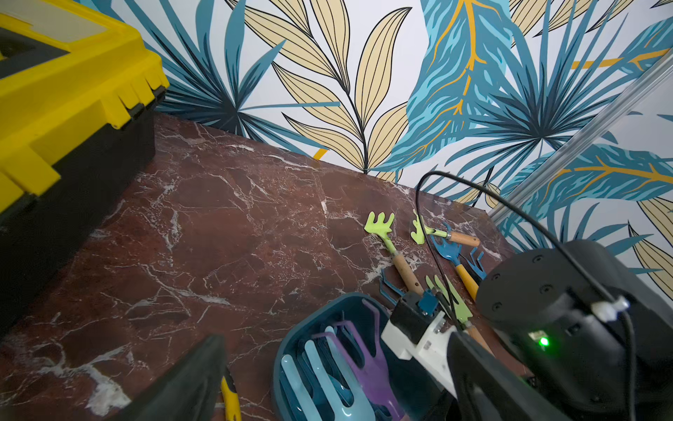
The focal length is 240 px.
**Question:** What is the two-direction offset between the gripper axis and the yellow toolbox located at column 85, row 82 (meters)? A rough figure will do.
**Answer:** Left 0.23 meters, up 0.09 meters

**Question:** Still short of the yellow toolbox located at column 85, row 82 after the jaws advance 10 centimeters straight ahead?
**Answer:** Yep

